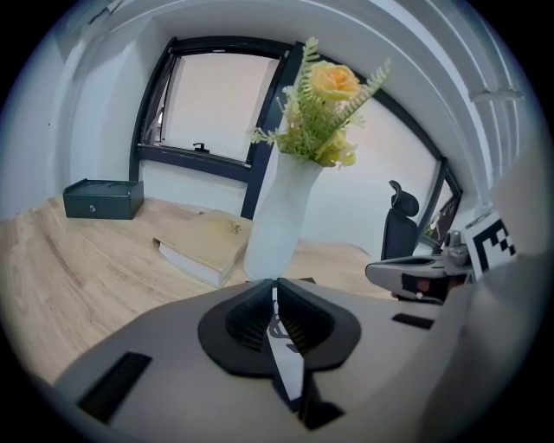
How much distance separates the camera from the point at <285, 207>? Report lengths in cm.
Around 19.7 cm.
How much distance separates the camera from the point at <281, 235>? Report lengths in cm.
Around 20.9 cm.
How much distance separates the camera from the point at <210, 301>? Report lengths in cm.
Around 6.8 cm.
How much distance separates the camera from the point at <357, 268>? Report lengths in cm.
Around 38.1 cm.
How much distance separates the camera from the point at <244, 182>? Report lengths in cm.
Around 70.8 cm.
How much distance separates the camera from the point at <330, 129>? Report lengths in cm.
Around 12.2 cm.
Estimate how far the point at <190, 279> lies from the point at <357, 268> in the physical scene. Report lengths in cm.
Around 47.3 cm.
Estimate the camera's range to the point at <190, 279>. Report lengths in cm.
Around 19.1 cm.
